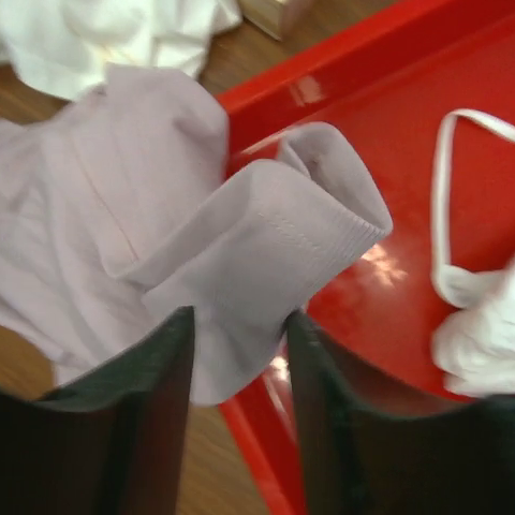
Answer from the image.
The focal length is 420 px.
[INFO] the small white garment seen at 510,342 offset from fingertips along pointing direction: 0.048 metres.
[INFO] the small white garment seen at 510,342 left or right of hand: Right.
